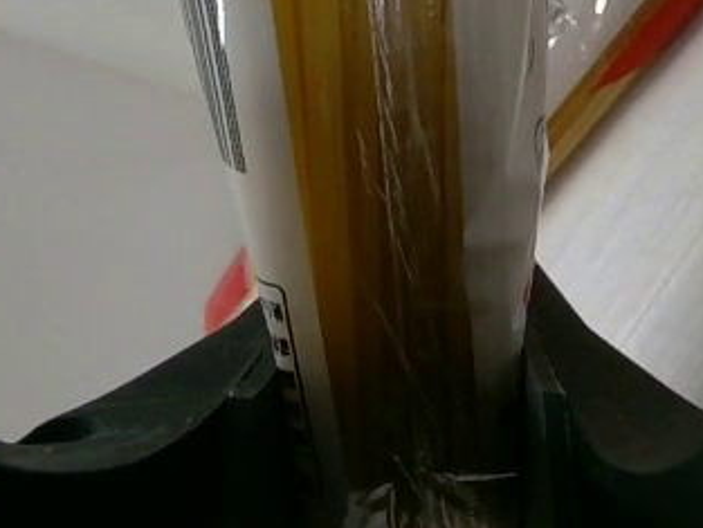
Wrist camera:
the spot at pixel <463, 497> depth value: 10.1 cm
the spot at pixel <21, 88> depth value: 91.6 cm
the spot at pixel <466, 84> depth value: 7.9 cm
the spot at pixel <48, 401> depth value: 94.7 cm
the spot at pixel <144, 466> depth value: 6.1 cm
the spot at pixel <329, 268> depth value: 8.7 cm
